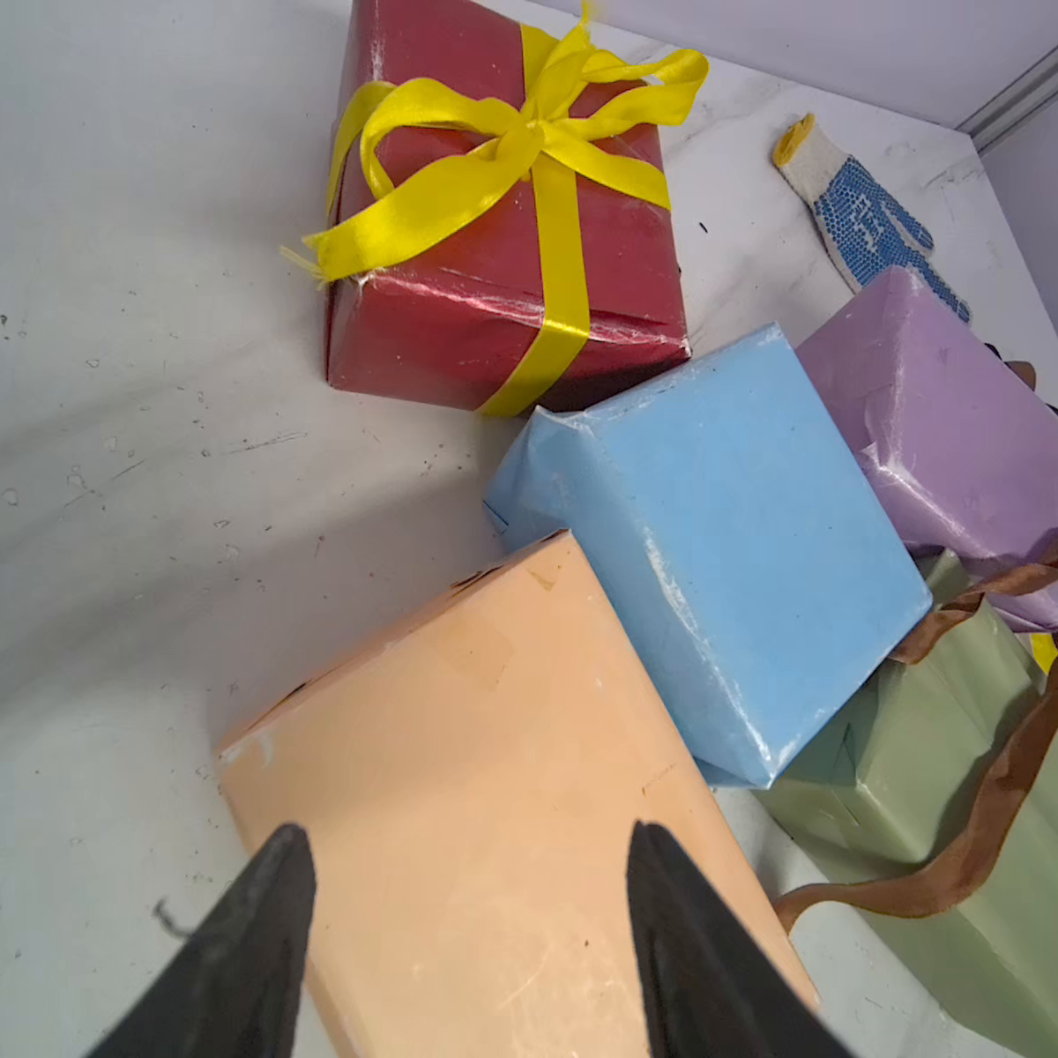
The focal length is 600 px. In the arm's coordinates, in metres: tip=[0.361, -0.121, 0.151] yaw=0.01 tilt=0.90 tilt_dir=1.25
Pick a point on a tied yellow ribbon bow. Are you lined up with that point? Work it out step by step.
Tied yellow ribbon bow: at (538, 145)
Spot straight below the gripper: (381, 823)
Error right in the image ≈ 0.037 m
Error up in the image ≈ 0.208 m
Image right, in the arm's axes = (cos(yaw), sin(yaw)) = (cos(0.01), sin(0.01)) = (1.000, 0.010)
Image up, in the arm's axes = (-sin(yaw), cos(yaw)) = (-0.010, 1.000)
Move = error right × image right + error up × image up = 0.037 × (1.000, 0.010) + 0.208 × (-0.010, 1.000) = (0.035, 0.208) m
Target = tip + move = (0.361, -0.121) + (0.035, 0.208) = (0.396, 0.087) m
Length of the move = √(0.035² + 0.208²) = 0.211 m
Lined up (within 0.02 m)? 0.211 ≥ 0.02, so no
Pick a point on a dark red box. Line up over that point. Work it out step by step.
Dark red box: at (433, 321)
Spot straight below the gripper: (381, 823)
Error right in the image ≈ 0.007 m
Error up in the image ≈ 0.146 m
Image right, in the arm's axes = (cos(yaw), sin(yaw)) = (cos(0.01), sin(0.01)) = (1.000, 0.010)
Image up, in the arm's axes = (-sin(yaw), cos(yaw)) = (-0.010, 1.000)
Move = error right × image right + error up × image up = 0.007 × (1.000, 0.010) + 0.146 × (-0.010, 1.000) = (0.006, 0.146) m
Target = tip + move = (0.361, -0.121) + (0.006, 0.146) = (0.367, 0.025) m
Length of the move = √(0.006² + 0.146²) = 0.146 m
Lined up before moving (within 0.02 m)? 0.146 ≥ 0.02, so no
